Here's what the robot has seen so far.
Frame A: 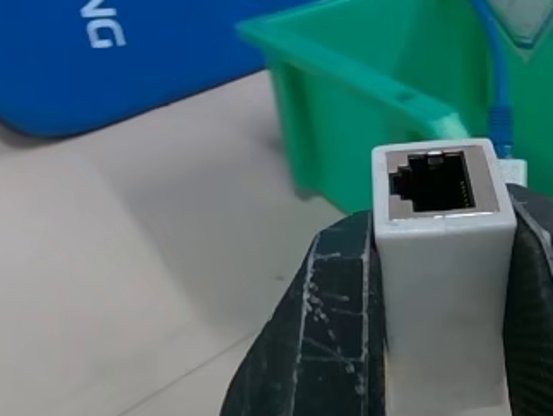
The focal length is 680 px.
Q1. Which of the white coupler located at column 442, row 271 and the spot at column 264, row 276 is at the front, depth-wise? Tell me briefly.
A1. Closer: the white coupler located at column 442, row 271

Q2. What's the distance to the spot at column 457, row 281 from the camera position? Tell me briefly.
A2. About 84 millimetres.

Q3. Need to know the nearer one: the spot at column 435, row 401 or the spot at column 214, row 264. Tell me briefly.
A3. The spot at column 435, row 401, it seems.

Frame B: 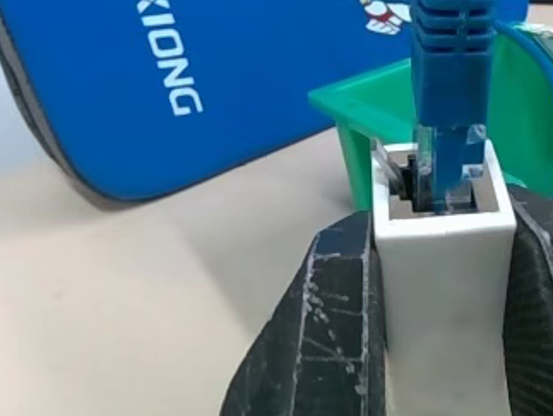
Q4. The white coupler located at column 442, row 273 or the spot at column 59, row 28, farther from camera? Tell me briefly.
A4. The spot at column 59, row 28 is further.

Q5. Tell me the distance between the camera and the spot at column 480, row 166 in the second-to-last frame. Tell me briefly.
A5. It's roughly 88 millimetres from the lens.

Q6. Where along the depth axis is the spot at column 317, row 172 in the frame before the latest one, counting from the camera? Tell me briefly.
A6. I'd say 282 millimetres.

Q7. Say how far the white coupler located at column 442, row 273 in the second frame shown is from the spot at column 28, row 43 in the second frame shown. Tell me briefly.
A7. Estimated: 316 millimetres.

